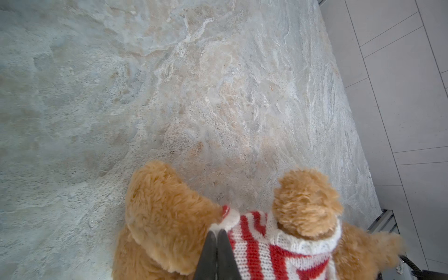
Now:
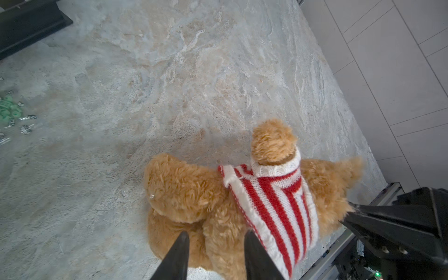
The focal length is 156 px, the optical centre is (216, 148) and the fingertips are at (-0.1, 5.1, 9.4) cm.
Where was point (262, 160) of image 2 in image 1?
[288, 225]
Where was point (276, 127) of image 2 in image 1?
[319, 187]
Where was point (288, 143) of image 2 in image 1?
[332, 214]
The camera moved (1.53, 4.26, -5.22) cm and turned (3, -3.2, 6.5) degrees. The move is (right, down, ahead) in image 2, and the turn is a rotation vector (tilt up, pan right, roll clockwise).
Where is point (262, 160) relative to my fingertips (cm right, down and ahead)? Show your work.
Same point in image 1: (288, 225)
Lens distortion: small
With the camera's turn undone = (288, 225) rotated by (-3, 3.2, -6.5) degrees = (310, 228)
Shift in y = 228 - 160 = 68 px
Pixels from centre = 228 - 148 = 80 px
Depth = (focal length * move down - pixels from centre * move ahead) / shift = (156 * 4.26 - 80 * (-5.22)) / 68 = (664.56 - (-417.6)) / 68 = 1082.16 / 68 = 15.9 cm
Right of the camera = (x - centre x) * depth / focal length = (262 - 216) * 15.9 / 156 = 4.7 cm
Down from the camera = (y - centre y) * depth / focal length = (160 - 148) * 15.9 / 156 = 1.2 cm
From the fingertips = (right, down, depth) - fingertips = (4.7, 1.2, 15.9) - (-0.1, 5.1, 9.4) = (4.8, -3.9, 6.5) cm
Between the fingers? no
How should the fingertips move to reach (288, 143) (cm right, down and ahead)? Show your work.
Same point in image 1: (332, 214)
Lens distortion: small
With the camera's turn undone = (332, 214) rotated by (-3, 3.2, -6.5) degrees = (357, 212)
Shift in x = 357 - 288 = 69 px
Pixels from centre = 357 - 216 = 141 px
Depth = (focal length * move right - pixels from centre * move ahead) / shift = (156 * 1.53 - 141 * (-5.22)) / 69 = (238.68 - (-736.02)) / 69 = 974.7 / 69 = 14.1 cm
Right of the camera = (x - centre x) * depth / focal length = (288 - 216) * 14.1 / 156 = 6.5 cm
Down from the camera = (y - centre y) * depth / focal length = (143 - 148) * 14.1 / 156 = -0.5 cm
From the fingertips = (right, down, depth) - fingertips = (6.5, -0.5, 14.1) - (-0.1, 5.1, 9.4) = (6.6, -5.6, 4.7) cm
Between the fingers? no
